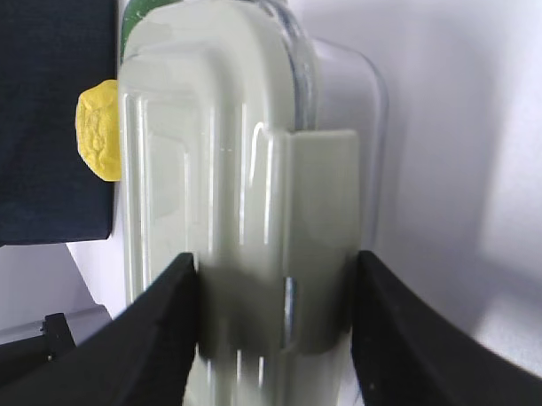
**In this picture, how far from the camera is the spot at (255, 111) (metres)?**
Roughly 0.092 metres from the viewpoint.

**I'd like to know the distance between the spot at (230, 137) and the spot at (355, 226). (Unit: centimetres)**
Just about 3.6 centimetres.

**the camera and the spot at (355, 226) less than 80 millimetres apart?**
No

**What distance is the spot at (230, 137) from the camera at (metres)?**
The depth is 0.096 metres.

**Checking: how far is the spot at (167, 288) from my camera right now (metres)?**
About 0.096 metres.

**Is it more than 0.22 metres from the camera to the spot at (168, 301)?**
No

